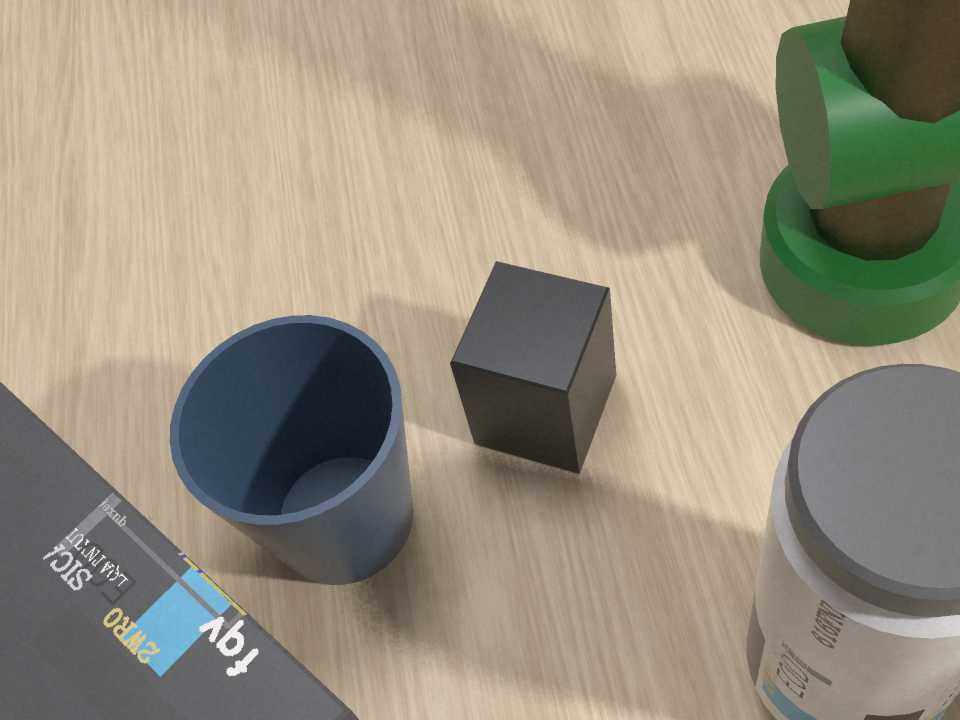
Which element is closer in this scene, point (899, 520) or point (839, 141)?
point (899, 520)

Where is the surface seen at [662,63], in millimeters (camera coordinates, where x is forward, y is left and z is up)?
(541, -83, 135)

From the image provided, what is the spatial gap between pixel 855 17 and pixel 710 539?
0.181 metres

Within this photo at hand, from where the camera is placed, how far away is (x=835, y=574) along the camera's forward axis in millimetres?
272

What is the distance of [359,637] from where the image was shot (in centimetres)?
41.9

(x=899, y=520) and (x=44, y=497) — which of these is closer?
(x=44, y=497)

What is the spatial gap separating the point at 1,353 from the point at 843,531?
37.4 centimetres

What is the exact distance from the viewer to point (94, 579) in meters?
0.214

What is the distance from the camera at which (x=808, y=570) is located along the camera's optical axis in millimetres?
283

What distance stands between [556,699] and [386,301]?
179 millimetres

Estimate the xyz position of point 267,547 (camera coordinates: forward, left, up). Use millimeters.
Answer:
(391, 70, -62)

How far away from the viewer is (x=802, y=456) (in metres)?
0.279

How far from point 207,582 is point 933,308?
0.313m

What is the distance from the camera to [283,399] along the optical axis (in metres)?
0.421

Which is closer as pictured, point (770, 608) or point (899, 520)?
point (899, 520)

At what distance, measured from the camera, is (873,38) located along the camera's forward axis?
1.132 feet

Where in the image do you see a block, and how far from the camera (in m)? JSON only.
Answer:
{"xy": [536, 365], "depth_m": 0.396}

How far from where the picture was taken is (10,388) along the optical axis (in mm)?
496
